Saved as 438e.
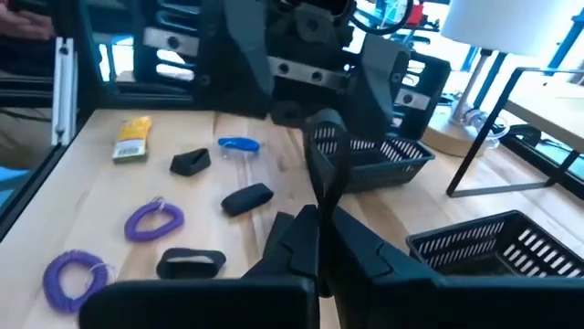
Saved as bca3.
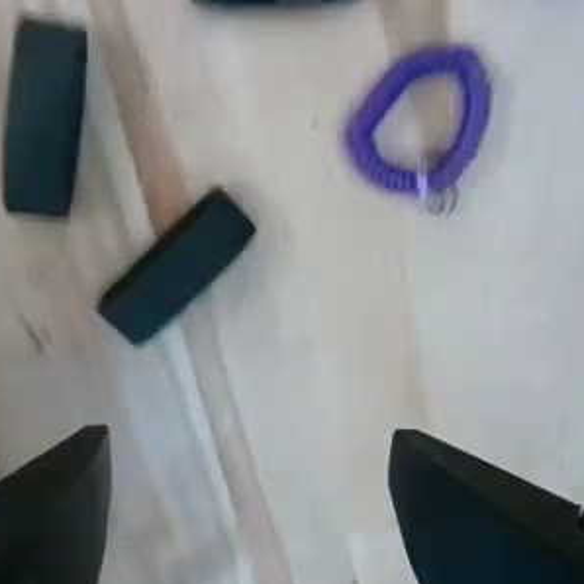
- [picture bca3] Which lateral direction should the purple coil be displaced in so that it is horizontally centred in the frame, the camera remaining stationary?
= left
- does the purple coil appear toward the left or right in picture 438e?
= left
